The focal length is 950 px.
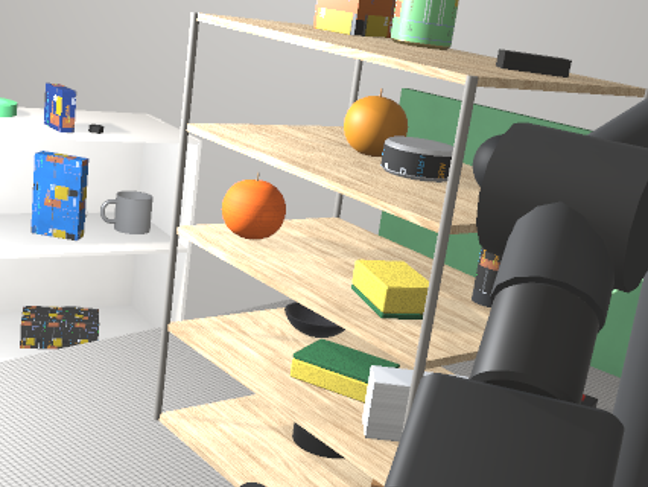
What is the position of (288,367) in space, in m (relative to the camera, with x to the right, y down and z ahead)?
(-0.045, 0.154, 1.179)

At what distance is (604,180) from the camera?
1.537 ft

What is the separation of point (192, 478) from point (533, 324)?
81.4cm

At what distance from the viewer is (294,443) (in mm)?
1273

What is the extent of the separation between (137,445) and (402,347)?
0.469m

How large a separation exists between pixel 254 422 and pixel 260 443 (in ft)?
0.202

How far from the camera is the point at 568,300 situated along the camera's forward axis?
446mm

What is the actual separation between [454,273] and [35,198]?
1.113m

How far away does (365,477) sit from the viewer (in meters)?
1.211

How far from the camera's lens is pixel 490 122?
1830 mm

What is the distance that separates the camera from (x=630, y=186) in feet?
1.516

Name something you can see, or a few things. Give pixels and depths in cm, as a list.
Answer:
- sponge [391, 288]: 98.9 cm

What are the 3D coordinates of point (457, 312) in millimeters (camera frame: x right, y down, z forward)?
(148, 77, 1051)

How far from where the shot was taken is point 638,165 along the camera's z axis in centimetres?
46.8

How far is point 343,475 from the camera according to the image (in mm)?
1207
